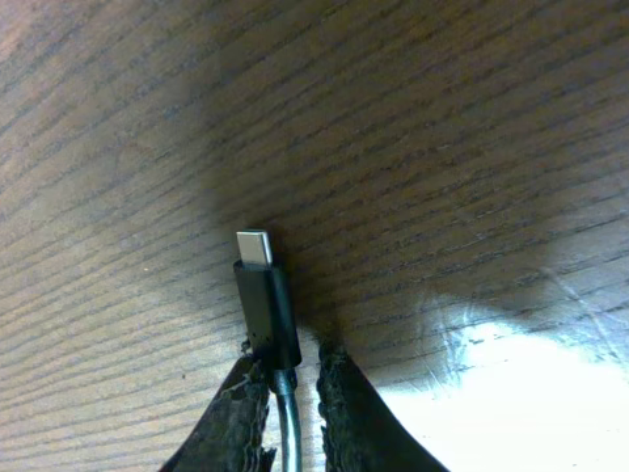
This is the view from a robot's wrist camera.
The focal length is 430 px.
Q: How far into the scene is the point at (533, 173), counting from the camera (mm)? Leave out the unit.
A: 74
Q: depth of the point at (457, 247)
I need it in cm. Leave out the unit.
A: 8
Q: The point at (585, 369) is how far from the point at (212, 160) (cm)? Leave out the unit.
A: 8
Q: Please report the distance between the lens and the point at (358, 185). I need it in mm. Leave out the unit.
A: 81
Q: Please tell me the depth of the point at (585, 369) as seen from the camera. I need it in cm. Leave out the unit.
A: 8
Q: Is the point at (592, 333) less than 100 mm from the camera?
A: yes
